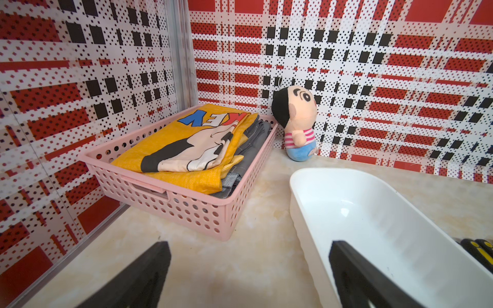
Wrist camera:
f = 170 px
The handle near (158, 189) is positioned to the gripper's left.
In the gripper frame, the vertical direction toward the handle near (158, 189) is down.
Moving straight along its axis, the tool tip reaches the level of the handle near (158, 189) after 0.116 metres.
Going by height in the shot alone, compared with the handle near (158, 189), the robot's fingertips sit lower.
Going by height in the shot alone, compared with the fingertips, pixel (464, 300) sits lower.
